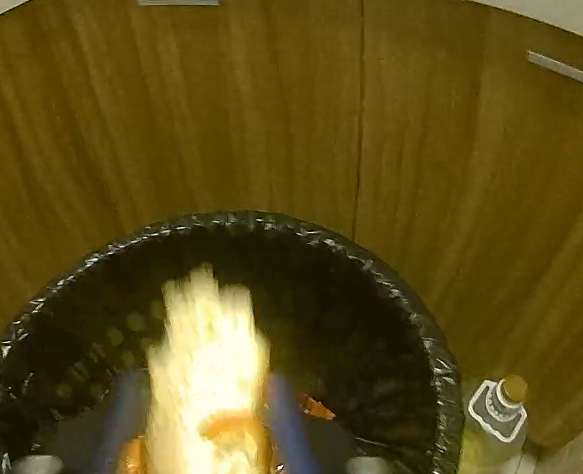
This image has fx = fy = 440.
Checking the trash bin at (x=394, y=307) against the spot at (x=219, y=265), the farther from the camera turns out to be the spot at (x=219, y=265).
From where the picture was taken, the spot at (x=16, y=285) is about 74.2 centimetres away.
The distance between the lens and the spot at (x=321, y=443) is 8.8 centimetres.
